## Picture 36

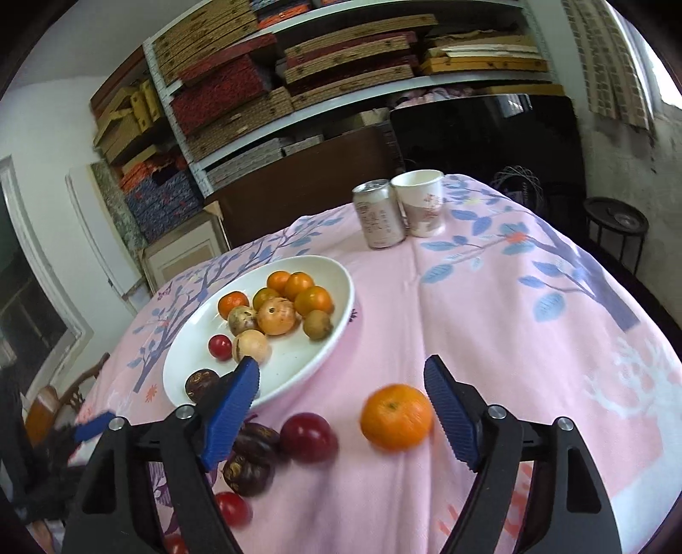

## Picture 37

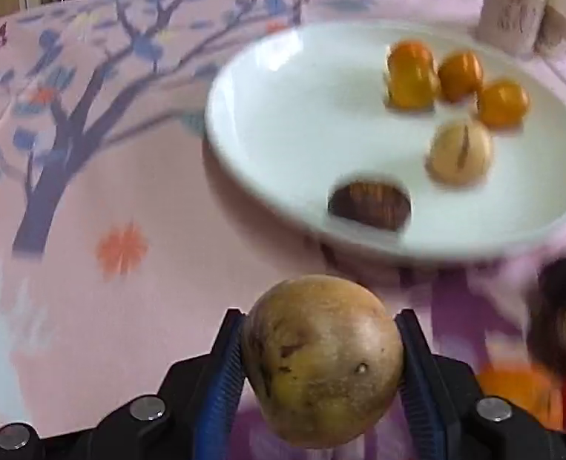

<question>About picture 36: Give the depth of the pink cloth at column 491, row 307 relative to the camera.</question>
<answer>20.9 cm</answer>
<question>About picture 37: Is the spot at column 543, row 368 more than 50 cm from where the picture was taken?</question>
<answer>no</answer>
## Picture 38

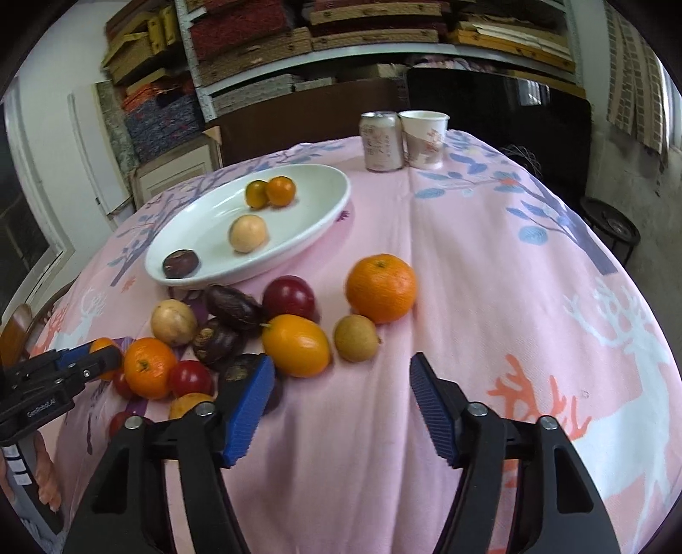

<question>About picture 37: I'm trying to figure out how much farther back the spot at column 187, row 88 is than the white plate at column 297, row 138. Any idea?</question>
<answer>4.6 cm</answer>
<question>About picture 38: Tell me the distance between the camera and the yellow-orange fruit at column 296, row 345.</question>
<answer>13.8 cm</answer>
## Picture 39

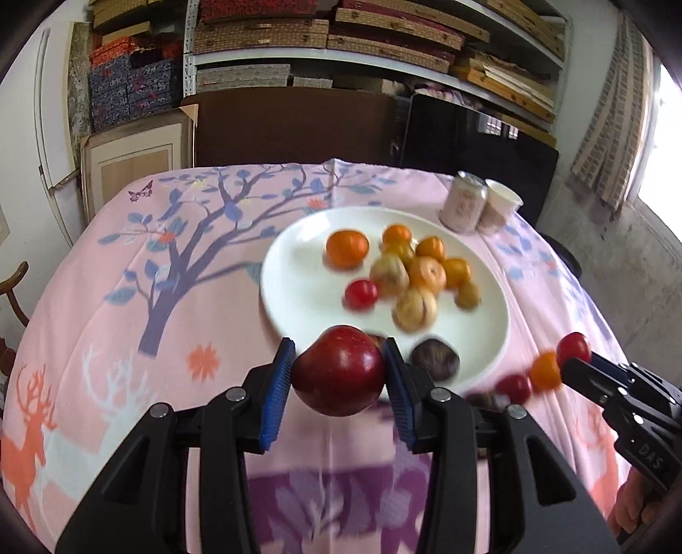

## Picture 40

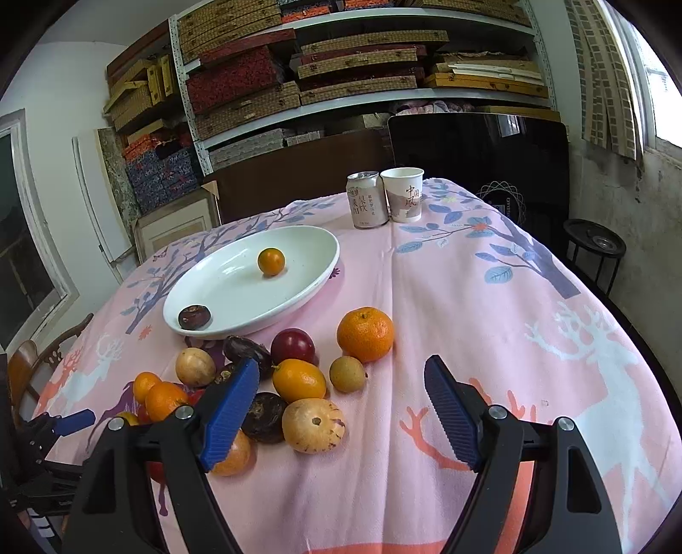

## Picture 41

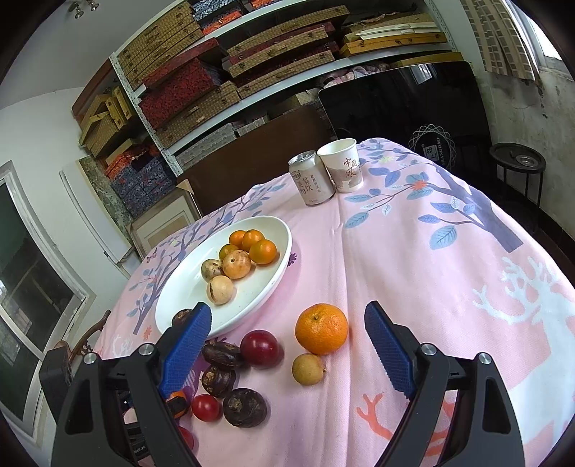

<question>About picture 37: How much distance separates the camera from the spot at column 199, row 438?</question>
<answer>7.7 cm</answer>
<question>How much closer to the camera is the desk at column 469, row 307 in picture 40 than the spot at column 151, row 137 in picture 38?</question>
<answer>78.8 cm</answer>
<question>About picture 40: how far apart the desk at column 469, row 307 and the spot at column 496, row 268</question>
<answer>7.6 cm</answer>
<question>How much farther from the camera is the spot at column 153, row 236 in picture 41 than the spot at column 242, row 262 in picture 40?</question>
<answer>88.7 cm</answer>
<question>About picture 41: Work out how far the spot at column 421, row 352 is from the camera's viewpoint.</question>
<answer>6.6 cm</answer>
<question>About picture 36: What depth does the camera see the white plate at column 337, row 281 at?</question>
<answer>30.0 cm</answer>
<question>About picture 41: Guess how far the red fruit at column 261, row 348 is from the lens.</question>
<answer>18.7 cm</answer>
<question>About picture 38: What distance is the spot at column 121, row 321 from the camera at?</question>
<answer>22.6 cm</answer>
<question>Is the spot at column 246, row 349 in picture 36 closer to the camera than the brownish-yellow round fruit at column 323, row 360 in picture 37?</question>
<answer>no</answer>
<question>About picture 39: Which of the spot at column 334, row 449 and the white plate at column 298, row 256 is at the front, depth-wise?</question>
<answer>the spot at column 334, row 449</answer>
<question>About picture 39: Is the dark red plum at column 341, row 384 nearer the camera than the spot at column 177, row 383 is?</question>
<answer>yes</answer>
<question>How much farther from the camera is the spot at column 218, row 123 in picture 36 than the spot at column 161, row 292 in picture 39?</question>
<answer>66.9 cm</answer>
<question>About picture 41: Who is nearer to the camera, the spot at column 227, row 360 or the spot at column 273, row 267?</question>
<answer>the spot at column 227, row 360</answer>
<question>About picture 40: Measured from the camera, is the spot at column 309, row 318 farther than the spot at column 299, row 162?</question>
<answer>no</answer>
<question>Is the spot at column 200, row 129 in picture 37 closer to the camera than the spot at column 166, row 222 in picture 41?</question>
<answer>yes</answer>
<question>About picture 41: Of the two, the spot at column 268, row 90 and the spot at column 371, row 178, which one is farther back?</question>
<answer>the spot at column 268, row 90</answer>
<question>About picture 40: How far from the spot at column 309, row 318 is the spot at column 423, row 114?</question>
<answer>104.1 cm</answer>
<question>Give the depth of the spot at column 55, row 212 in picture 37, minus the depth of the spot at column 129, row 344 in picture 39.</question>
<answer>6.8 cm</answer>
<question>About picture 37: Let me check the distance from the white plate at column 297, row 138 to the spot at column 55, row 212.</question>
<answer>16.1 cm</answer>
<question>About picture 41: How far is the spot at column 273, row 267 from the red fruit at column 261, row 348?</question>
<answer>13.8 cm</answer>
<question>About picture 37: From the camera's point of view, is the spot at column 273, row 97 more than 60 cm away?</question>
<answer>no</answer>
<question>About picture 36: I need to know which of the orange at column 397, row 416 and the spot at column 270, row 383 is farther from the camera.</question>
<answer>the spot at column 270, row 383</answer>
